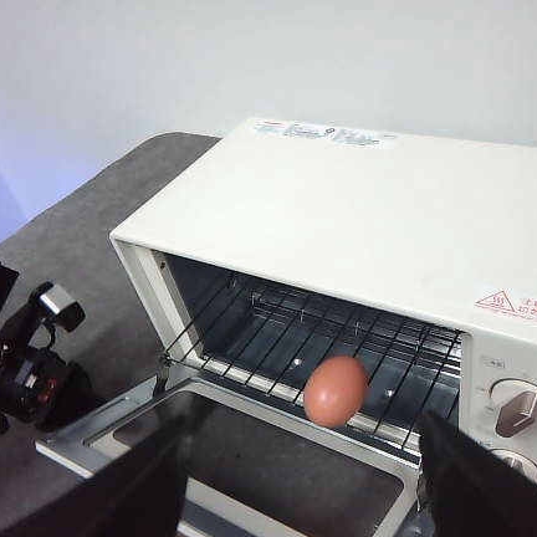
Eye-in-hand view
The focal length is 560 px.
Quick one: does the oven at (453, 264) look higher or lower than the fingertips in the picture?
Higher.
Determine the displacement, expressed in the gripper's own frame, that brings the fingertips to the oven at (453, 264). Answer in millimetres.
Right: 95 mm, down: 38 mm, forward: 237 mm.
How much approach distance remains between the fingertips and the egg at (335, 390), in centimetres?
26.8 cm.
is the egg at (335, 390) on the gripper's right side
Yes.
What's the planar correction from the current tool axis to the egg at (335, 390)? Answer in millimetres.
Right: 23 mm, down: 150 mm.
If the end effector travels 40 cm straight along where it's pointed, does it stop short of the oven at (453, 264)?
No.
